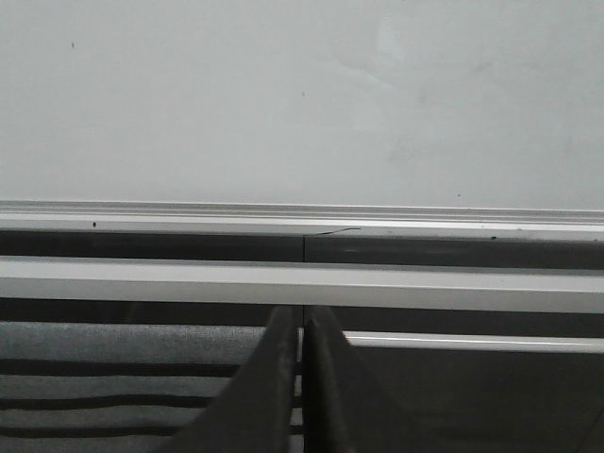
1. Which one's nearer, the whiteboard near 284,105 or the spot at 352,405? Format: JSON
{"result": "spot at 352,405"}
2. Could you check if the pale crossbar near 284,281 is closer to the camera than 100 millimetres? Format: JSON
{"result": false}
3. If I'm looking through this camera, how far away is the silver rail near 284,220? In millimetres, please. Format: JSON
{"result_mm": 255}
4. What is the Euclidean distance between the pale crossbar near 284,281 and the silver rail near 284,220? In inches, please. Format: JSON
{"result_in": 1.6}
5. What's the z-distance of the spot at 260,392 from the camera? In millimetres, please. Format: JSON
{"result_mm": 75}
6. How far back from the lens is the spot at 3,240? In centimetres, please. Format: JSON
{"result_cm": 27.0}
